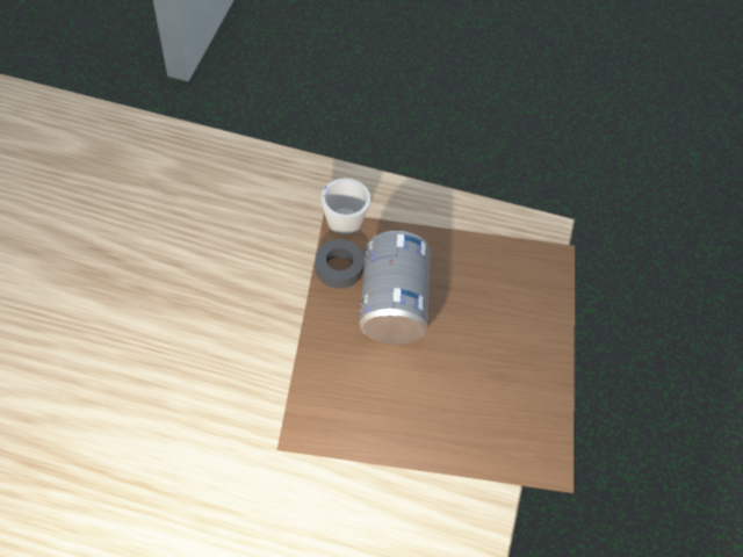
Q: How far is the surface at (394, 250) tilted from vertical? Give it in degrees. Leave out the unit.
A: 80
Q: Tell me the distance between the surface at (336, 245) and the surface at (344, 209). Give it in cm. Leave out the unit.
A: 6.8
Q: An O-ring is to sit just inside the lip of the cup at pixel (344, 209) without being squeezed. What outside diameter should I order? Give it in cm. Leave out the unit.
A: 5.0
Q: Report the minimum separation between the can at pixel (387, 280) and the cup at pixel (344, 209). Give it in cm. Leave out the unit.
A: 3.8
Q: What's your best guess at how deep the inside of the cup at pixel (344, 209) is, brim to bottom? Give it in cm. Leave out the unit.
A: 4.3
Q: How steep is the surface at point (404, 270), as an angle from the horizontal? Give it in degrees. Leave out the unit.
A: 11
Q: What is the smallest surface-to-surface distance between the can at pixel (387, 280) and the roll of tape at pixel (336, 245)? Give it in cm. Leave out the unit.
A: 0.5
